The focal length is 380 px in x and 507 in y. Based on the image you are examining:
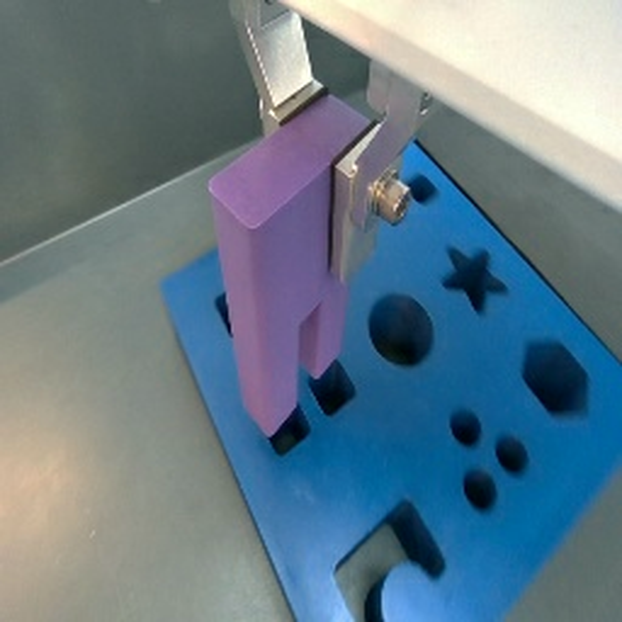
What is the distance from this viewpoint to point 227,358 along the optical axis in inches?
9.21

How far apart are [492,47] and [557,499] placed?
20.5cm

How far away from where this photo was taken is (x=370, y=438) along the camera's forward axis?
0.705ft

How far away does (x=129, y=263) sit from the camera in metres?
0.326

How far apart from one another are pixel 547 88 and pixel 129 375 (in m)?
0.284

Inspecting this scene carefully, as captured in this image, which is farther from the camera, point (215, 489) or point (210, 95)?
point (210, 95)

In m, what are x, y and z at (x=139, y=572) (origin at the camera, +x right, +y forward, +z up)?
(-0.099, 0.226, -0.118)

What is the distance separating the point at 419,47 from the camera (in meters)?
0.072

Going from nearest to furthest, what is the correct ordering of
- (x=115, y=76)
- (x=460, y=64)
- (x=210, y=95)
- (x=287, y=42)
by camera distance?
(x=460, y=64) < (x=287, y=42) < (x=115, y=76) < (x=210, y=95)

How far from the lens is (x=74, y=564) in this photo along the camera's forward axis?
0.226 metres

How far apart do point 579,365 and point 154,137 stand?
360 millimetres

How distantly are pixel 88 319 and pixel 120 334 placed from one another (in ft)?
0.097

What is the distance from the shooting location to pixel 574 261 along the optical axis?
0.309m

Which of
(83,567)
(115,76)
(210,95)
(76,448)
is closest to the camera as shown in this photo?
(83,567)

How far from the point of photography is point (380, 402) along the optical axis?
0.737 feet

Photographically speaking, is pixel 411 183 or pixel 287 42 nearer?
pixel 287 42

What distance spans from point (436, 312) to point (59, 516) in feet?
0.861

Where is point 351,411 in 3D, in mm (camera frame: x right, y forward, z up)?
(27, 221, -44)

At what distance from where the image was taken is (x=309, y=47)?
1.254 feet

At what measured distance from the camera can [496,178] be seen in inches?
13.82

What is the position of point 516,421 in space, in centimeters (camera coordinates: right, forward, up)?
(12.5, 22.2, -4.9)

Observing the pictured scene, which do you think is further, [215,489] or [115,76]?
[115,76]

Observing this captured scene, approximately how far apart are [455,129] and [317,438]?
289 mm
